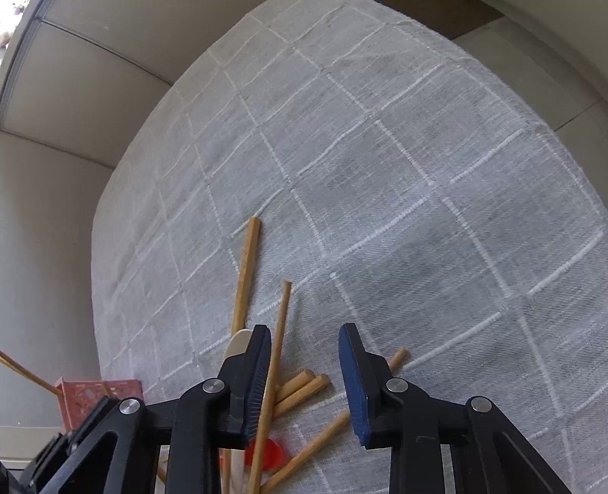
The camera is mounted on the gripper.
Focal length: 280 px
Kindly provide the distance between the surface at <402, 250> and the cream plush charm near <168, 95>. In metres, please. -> cream plush charm not visible
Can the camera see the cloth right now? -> yes
